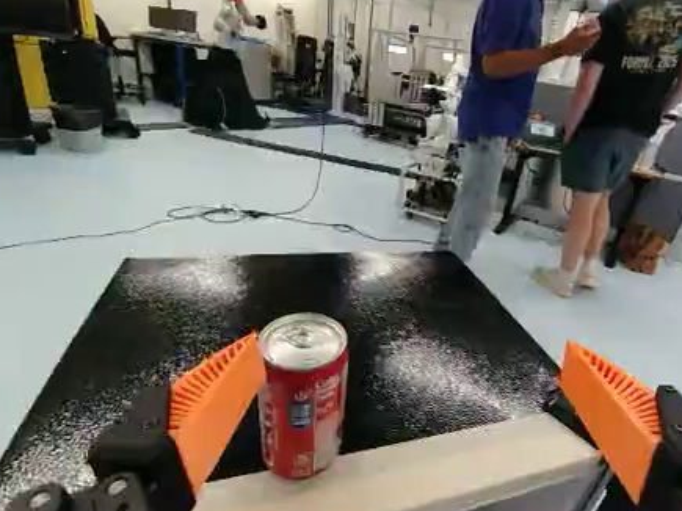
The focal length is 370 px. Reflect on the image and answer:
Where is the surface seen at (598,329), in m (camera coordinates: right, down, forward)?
(1.380, 0.406, 1.796)

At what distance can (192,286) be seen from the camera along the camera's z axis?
19.10 inches

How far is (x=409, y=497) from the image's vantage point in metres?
0.25

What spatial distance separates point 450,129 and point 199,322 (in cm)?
274.7

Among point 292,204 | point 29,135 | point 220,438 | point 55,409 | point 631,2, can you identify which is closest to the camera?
point 220,438

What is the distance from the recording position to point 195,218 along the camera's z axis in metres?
2.72

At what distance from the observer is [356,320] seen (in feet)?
1.42

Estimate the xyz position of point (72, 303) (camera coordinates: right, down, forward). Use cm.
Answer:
(-108.4, 20.2, 177.9)

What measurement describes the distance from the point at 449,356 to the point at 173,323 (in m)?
0.29

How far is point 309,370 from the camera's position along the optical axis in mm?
223

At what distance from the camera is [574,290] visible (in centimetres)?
216.0

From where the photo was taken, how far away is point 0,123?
363.9 cm

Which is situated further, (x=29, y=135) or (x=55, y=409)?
(x=29, y=135)

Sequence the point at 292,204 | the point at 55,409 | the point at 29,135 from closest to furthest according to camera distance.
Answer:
1. the point at 55,409
2. the point at 292,204
3. the point at 29,135

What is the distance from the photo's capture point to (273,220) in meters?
2.81

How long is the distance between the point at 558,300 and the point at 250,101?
4.86m

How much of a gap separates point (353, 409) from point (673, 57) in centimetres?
224.5

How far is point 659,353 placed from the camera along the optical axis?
5.330ft

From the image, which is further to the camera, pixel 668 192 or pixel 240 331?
pixel 668 192

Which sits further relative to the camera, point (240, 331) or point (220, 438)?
point (240, 331)

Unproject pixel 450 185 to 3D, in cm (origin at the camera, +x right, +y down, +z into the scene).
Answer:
(88.9, -56.4, 295.7)

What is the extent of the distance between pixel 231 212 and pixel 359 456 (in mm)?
2739

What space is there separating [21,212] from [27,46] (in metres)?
3.00
